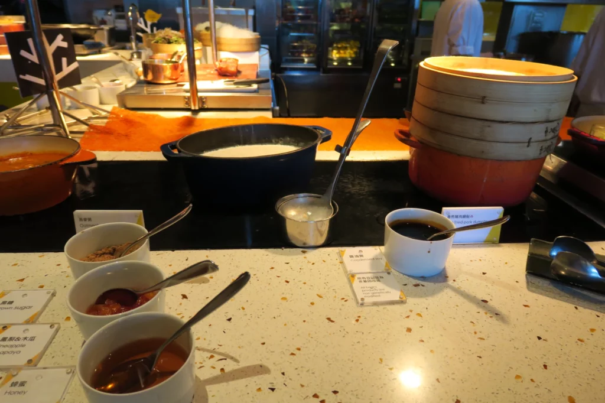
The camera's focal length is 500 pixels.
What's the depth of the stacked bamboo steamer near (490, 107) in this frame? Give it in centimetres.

83.7 centimetres

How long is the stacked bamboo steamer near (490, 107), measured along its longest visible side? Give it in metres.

0.267 metres

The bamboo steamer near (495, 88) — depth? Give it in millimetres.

823 millimetres

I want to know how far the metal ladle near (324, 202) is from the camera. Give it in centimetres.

87.3 centimetres

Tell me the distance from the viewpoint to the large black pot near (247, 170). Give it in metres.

0.869 metres

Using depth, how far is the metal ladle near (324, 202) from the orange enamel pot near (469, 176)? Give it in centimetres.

27.1 centimetres

